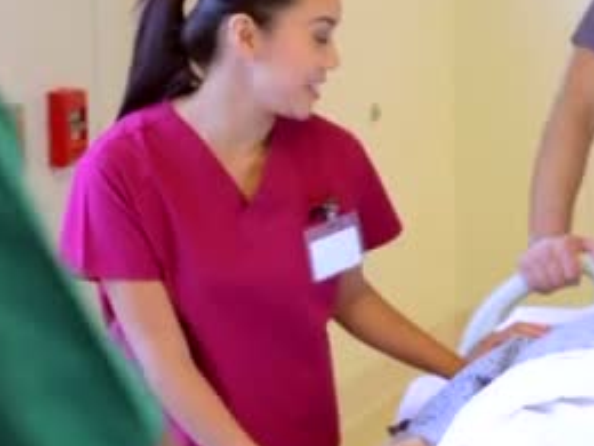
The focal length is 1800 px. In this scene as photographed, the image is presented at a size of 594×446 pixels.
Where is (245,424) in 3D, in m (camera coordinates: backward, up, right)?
(-2.25, -0.25, -0.06)

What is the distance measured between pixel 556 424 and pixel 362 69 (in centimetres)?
266

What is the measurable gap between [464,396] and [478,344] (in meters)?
0.27

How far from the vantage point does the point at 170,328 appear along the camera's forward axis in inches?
84.2

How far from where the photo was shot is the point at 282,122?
7.71 ft

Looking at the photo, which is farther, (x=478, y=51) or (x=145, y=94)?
(x=478, y=51)

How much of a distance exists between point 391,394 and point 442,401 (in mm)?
2512

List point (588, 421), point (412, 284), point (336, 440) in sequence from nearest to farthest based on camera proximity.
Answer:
point (588, 421) < point (336, 440) < point (412, 284)

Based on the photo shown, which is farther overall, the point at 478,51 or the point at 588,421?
the point at 478,51

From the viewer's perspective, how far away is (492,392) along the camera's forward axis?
216cm

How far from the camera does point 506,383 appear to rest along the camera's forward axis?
7.05 ft

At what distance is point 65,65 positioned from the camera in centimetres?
302

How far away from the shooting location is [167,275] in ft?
7.15

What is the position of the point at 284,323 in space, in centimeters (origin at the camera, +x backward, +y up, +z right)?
(-224, -12, -2)

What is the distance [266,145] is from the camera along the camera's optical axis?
90.8 inches

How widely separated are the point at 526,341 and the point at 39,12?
1.02 meters

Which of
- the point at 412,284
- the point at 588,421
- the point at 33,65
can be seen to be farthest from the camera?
the point at 412,284

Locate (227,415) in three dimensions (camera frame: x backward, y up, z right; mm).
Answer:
(-2128, -225, -81)

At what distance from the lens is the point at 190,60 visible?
228 centimetres

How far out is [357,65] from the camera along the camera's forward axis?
4.56 meters

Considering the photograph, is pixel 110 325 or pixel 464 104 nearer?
pixel 110 325

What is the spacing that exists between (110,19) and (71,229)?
1050mm

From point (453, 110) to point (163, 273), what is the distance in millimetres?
3402
